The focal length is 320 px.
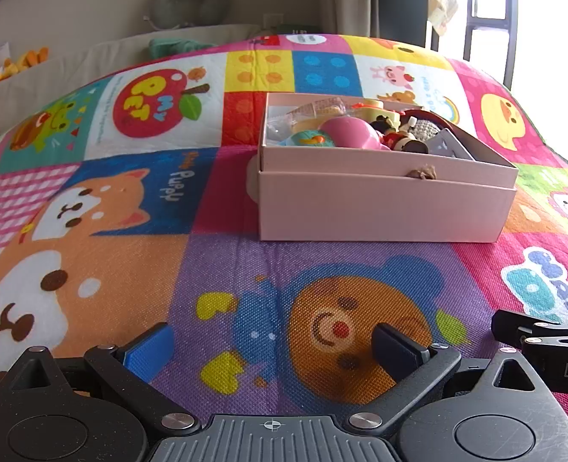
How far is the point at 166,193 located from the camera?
28.1 cm

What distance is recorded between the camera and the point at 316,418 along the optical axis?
0.197 ft

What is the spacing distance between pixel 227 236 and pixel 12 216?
28.7 cm

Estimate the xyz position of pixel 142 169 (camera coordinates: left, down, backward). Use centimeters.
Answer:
(15.7, -7.1, -32.7)

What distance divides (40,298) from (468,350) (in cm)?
26.4

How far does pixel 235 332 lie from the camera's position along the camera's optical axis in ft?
0.51

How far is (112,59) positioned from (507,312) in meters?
1.27

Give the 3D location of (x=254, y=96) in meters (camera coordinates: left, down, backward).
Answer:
(0.040, -0.187, -0.413)

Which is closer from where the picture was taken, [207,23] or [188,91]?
[188,91]

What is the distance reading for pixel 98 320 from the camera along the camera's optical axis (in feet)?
0.50

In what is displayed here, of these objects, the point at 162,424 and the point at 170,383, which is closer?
the point at 162,424

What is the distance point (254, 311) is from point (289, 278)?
0.03 meters

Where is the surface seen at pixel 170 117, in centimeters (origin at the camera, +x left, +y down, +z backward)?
(15.2, -15.7, -39.7)

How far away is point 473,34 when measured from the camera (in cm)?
224.4

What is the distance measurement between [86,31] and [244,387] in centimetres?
150.9

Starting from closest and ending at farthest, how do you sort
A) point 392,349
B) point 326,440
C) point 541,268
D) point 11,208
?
point 326,440, point 392,349, point 541,268, point 11,208

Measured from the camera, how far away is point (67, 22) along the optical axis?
93.9 centimetres

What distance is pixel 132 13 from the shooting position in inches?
37.92

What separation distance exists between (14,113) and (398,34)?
5.044 feet

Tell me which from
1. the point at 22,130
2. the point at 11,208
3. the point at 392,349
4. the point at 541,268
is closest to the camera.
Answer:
the point at 392,349

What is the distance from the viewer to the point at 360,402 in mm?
124

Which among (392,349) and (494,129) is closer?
(392,349)

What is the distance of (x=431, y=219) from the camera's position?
211 mm
